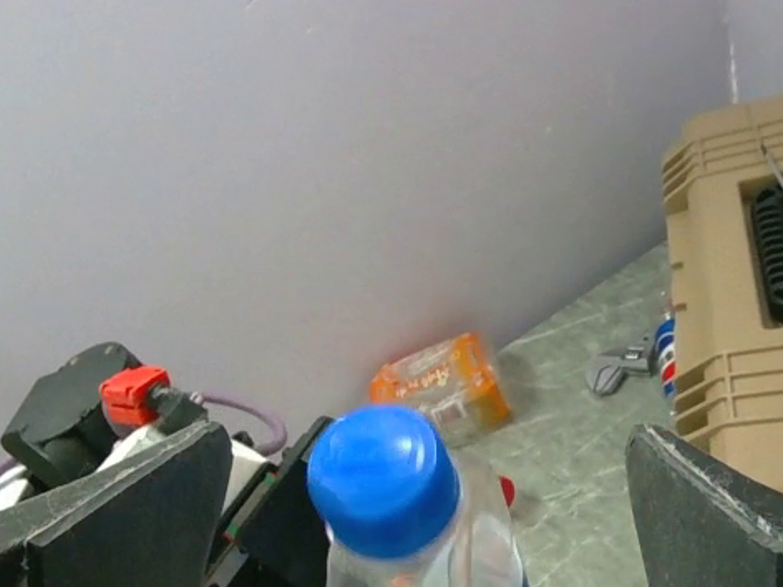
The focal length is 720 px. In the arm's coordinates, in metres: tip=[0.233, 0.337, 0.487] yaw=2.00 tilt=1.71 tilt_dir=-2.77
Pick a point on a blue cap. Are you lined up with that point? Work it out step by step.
Blue cap: pixel (382, 475)
Spot straight below the gripper: (459, 487)
Error right in the image ≈ -0.010 m
Error up in the image ≈ -0.008 m
Image right, in the arm's axes = (cos(yaw), sin(yaw)) = (cos(2.00), sin(2.00)) = (-0.416, 0.909)
Image up, in the arm's axes = (-sin(yaw), cos(yaw)) = (-0.909, -0.416)
Move = error right * image right + error up * image up = -0.010 * (-0.416, 0.909) + (-0.008) * (-0.909, -0.416) = (0.011, -0.006) m
New position = tip + move = (0.233, 0.337) + (0.011, -0.006) = (0.244, 0.331) m
Distance to move = sqrt(0.011^2 + (-0.006)^2) = 0.013 m
Lined up (within 0.02 m)? 0.013 < 0.02, so yes
